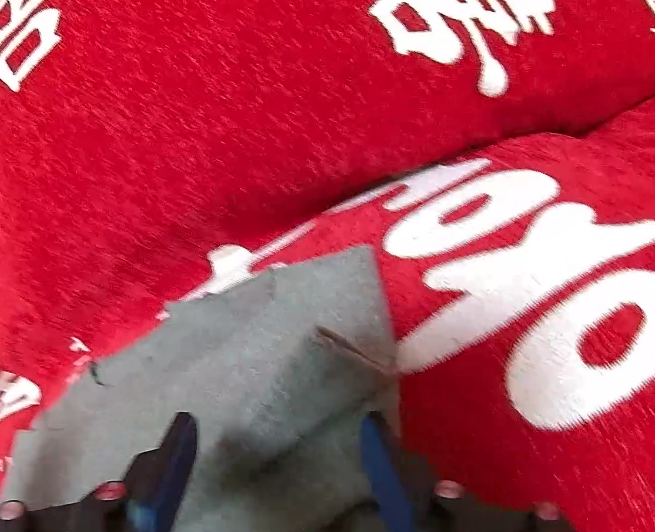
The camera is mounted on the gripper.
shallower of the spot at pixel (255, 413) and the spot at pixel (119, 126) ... The spot at pixel (255, 413).
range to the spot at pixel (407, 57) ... 237 mm.
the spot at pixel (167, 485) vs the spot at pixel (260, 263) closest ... The spot at pixel (167, 485).
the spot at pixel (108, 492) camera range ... 61 mm.
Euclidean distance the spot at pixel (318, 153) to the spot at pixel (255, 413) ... 194 mm.
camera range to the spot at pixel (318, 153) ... 269 mm.
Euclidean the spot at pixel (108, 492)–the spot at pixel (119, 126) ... 282 mm.
